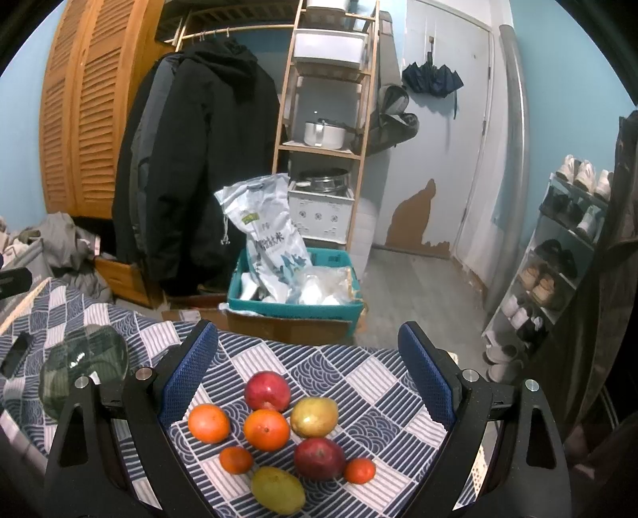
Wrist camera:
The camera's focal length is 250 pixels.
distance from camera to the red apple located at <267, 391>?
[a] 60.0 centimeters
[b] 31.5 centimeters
b
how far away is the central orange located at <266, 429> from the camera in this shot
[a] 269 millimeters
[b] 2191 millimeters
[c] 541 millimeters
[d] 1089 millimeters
a
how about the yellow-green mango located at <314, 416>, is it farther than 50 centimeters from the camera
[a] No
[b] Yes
a
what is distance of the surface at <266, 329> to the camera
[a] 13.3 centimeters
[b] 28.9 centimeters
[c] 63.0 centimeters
c
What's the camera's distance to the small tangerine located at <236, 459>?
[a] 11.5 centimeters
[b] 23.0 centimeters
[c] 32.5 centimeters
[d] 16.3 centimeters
b
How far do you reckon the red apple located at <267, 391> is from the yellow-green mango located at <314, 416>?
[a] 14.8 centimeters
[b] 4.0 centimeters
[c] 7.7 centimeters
c
